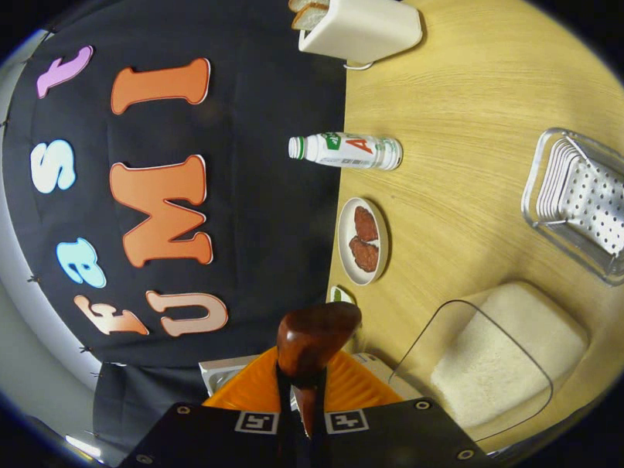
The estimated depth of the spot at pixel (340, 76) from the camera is 61.1 cm.
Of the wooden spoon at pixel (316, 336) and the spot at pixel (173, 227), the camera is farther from the spot at pixel (173, 227).
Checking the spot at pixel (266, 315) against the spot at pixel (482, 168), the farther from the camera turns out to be the spot at pixel (266, 315).
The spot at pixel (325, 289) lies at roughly 98.3 cm from the camera.
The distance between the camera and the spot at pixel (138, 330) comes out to 73.1 cm.
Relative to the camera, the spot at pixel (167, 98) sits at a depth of 50.5 cm.
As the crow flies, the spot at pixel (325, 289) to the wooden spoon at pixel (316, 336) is 92.3 cm.
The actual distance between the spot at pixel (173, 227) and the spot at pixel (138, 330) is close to 52.9 cm.
